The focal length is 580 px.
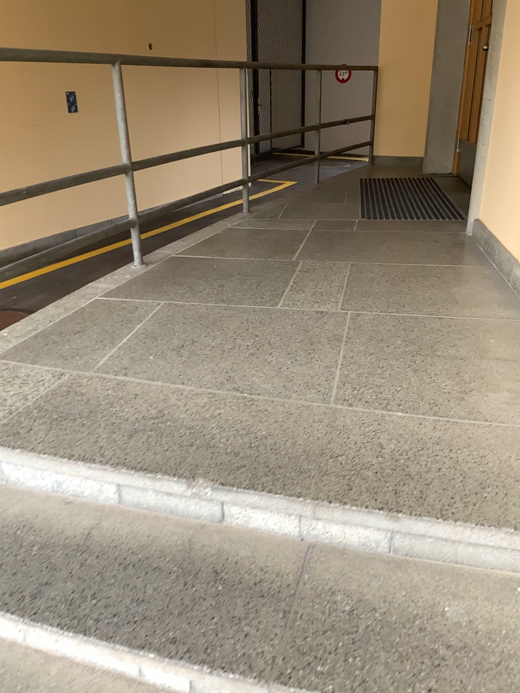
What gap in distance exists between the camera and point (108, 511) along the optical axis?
141cm

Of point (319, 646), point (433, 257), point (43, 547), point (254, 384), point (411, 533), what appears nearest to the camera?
point (319, 646)

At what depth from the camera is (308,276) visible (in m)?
2.64

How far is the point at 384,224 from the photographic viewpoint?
11.7 ft

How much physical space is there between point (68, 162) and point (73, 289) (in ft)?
1.72

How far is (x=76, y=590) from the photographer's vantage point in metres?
1.20

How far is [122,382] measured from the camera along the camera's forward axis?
5.73 feet

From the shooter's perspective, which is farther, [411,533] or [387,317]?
[387,317]

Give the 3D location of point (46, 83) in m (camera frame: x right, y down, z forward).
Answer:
(-0.79, -0.94, 2.13)

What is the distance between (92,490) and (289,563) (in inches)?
21.0

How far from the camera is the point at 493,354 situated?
1.83m

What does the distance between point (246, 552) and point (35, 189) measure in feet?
5.01

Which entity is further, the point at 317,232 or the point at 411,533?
the point at 317,232

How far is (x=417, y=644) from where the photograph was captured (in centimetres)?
107

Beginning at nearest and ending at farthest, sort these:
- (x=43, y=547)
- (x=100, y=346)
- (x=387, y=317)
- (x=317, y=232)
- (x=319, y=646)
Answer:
(x=319, y=646)
(x=43, y=547)
(x=100, y=346)
(x=387, y=317)
(x=317, y=232)

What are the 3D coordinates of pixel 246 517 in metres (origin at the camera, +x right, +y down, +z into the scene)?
(-0.03, 0.42, 1.34)

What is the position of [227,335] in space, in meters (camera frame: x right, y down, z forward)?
(-0.11, -0.01, 2.04)

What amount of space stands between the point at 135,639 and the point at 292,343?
1.09 metres

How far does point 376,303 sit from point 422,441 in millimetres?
983

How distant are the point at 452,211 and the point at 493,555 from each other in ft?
10.3

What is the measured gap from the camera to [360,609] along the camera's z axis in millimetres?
1139

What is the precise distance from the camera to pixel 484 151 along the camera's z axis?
3070 millimetres

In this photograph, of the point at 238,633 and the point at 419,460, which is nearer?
the point at 238,633
